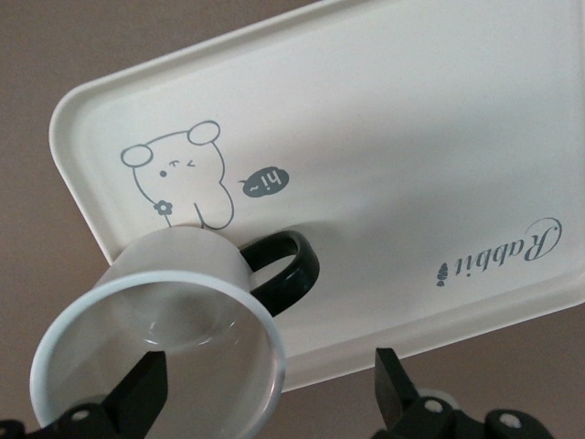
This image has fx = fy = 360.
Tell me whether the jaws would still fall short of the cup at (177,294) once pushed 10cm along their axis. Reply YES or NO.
NO

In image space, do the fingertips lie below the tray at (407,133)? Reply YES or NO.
YES

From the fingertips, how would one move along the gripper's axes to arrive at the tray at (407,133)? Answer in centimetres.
7.5cm right, then 11.1cm up, then 5.0cm forward

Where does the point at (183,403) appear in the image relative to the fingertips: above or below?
below

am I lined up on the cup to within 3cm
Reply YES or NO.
NO

